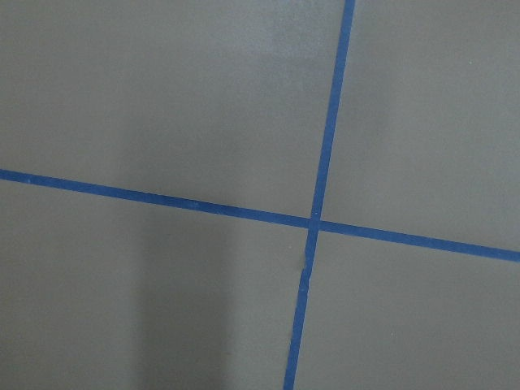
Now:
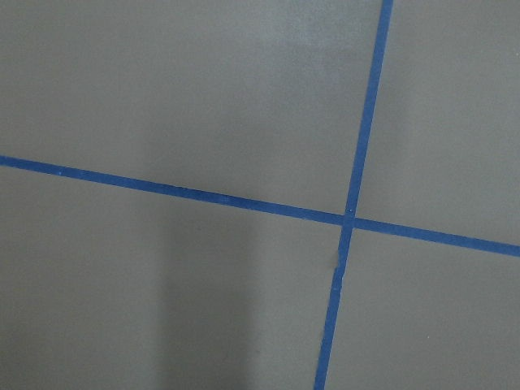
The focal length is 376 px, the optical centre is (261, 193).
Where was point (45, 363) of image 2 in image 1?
[15, 372]
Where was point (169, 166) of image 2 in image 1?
[138, 172]
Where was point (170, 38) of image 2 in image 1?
[138, 47]
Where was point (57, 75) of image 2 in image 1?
[24, 84]
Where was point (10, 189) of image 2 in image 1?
out of view
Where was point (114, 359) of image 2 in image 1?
[86, 365]
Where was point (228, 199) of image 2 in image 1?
[198, 204]
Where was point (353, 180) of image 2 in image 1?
[318, 185]
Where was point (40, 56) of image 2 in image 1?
[7, 64]
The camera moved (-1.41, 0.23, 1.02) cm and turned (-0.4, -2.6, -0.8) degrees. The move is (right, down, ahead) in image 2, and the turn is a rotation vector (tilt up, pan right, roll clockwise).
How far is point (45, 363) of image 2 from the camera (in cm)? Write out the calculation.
In image 1: (15, 372)
Lens distortion: small
Corrected for the turn = (15, 372) rotated by (0.4, 2.6, 0.8) degrees = (37, 361)
Shift in x = 37 - 45 = -8 px, too small to triangulate
Depth by eye: about 37.3 cm
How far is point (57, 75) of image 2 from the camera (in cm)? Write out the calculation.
In image 1: (24, 84)
Lens distortion: small
Corrected for the turn = (24, 84) rotated by (0.4, 2.6, 0.8) degrees = (48, 81)
Shift in x = 48 - 57 = -9 px, too small to triangulate
Depth by eye: about 37.4 cm
